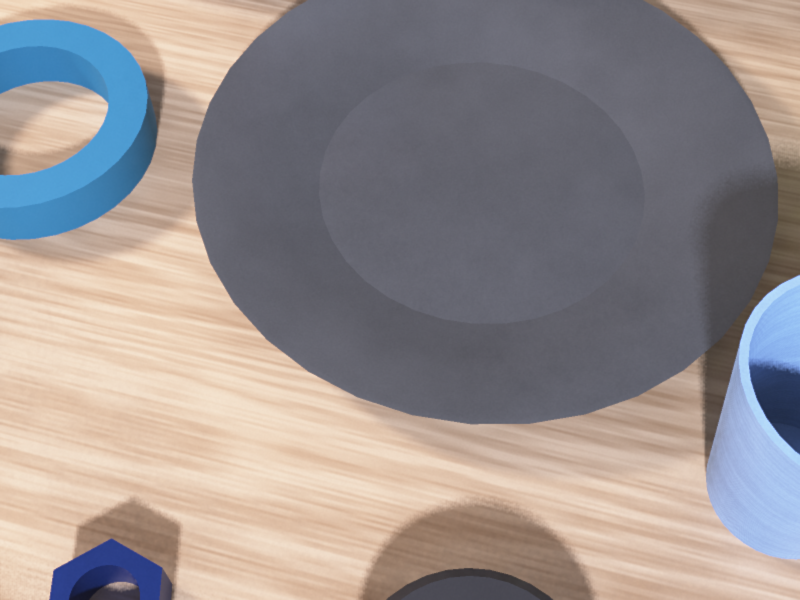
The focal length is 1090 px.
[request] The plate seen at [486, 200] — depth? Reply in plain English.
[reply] Looks like 48.9 cm.
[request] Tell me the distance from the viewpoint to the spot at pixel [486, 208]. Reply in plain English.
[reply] Somewhere near 48.7 cm.
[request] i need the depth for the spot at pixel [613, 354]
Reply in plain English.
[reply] Looks like 43.7 cm.
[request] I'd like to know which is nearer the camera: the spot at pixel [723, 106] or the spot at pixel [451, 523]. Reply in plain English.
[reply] That would be the spot at pixel [451, 523].
